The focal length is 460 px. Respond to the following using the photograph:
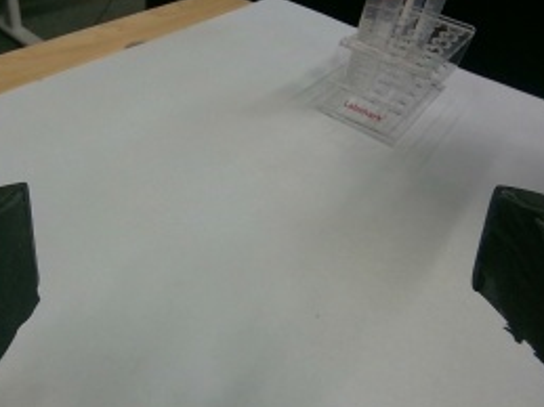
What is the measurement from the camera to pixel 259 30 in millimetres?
566

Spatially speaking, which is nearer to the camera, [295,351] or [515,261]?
[515,261]

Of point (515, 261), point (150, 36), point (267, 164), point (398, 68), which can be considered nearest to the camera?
point (515, 261)

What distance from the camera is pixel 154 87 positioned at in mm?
417

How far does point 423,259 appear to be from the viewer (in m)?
0.329

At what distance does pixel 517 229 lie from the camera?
0.082 meters

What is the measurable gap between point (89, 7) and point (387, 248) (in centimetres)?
204.7

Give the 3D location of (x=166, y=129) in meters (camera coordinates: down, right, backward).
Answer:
(-0.063, -0.088, -0.373)

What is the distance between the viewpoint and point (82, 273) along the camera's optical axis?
25.4 cm

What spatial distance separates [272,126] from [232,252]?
15.6cm

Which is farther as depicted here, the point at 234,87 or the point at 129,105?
the point at 234,87

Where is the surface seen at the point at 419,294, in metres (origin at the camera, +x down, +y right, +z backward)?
(0.057, 0.091, -0.304)

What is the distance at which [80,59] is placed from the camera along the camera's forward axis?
465 millimetres

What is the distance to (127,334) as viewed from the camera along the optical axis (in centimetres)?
23.4

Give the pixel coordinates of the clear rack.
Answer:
(400,80)

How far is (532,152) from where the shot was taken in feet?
1.553

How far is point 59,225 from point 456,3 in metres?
0.896

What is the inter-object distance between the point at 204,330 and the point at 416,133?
30.4cm
